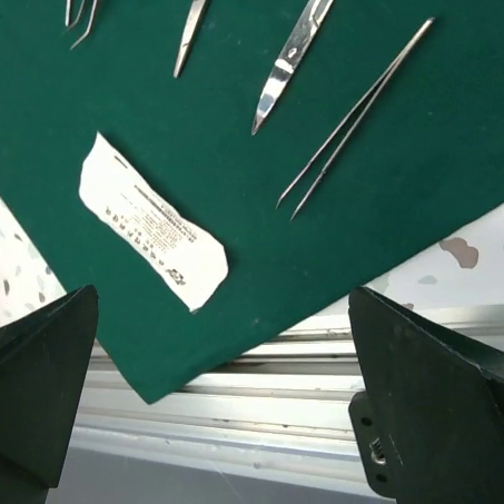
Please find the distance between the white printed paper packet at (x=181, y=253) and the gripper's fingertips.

14.8 cm

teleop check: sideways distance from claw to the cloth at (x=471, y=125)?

Right: 10.8 cm

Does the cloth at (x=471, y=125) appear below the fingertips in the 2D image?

No

